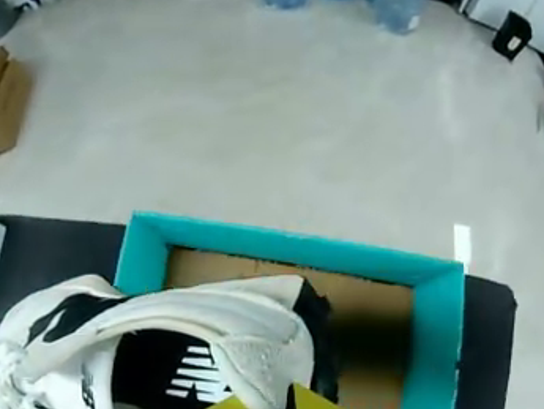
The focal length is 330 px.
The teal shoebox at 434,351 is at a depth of 1.2 feet.
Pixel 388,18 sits 6.0 feet from the camera.
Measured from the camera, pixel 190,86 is 5.4 feet away.
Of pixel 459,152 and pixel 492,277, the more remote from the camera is pixel 459,152.
